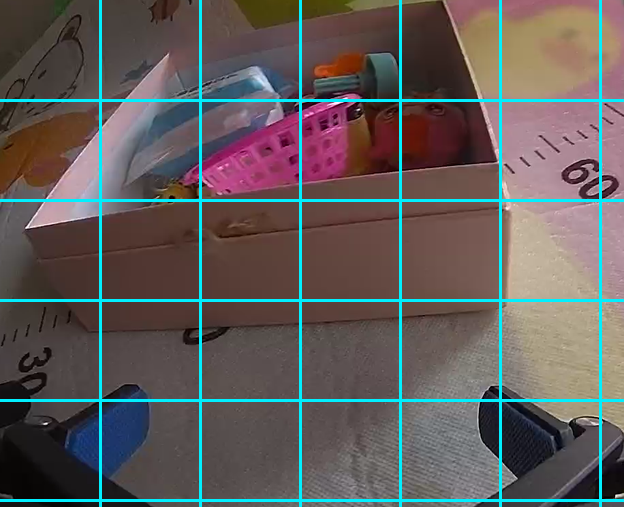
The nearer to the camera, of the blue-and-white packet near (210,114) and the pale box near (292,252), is the pale box.
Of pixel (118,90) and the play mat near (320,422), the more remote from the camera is pixel (118,90).
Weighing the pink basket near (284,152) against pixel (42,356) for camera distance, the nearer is the pink basket near (284,152).
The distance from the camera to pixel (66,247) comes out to 201 millimeters.
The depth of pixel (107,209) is 262 millimeters.
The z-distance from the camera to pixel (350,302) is 199 millimeters.
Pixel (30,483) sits 71 millimeters from the camera.
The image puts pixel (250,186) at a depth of 210 millimeters.
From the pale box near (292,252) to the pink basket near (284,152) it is 46 millimeters.
